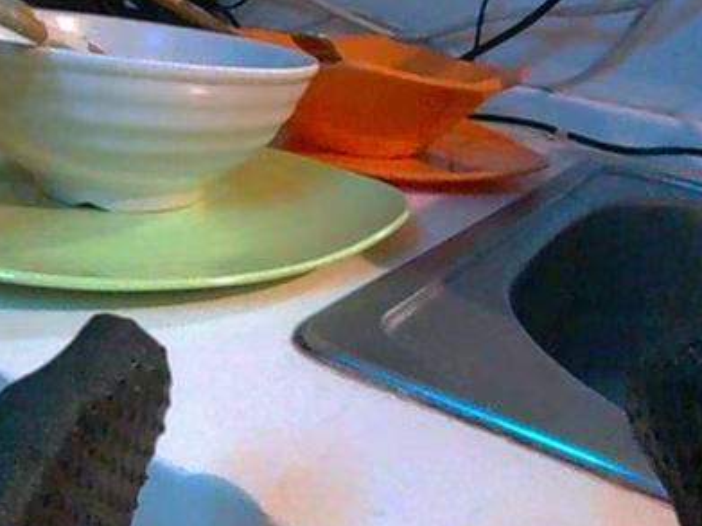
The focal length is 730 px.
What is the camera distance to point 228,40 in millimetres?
355

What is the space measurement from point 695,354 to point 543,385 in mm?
129

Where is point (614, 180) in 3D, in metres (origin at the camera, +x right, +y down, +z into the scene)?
(0.181, -0.056, 0.493)

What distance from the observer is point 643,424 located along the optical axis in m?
0.095

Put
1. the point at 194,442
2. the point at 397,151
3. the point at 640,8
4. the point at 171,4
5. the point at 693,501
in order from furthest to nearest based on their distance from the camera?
the point at 640,8, the point at 397,151, the point at 171,4, the point at 194,442, the point at 693,501

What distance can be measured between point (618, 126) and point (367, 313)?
1.346 feet

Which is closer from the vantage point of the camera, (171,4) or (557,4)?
(171,4)

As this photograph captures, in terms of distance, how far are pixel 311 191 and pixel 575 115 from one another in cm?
33.4

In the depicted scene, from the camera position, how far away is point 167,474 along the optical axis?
0.528ft

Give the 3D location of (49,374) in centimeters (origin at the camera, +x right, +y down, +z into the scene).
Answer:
(-3.3, 1.2, 7.9)

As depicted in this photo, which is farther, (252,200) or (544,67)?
(544,67)

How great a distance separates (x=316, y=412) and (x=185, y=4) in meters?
0.276

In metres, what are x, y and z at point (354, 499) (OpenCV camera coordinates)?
(0.001, 0.053, 0.156)

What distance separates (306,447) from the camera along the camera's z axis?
17.1 cm

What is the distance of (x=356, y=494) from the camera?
158 mm

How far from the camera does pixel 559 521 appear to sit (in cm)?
15.7

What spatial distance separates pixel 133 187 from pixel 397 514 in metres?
0.171

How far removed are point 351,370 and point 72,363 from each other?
0.132 metres

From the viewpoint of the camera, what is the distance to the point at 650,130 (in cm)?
56.4

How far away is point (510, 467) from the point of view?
17.4 centimetres

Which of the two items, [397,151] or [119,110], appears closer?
[119,110]

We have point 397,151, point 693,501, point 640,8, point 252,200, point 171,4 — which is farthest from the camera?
point 640,8

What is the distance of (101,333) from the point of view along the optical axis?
0.089 metres
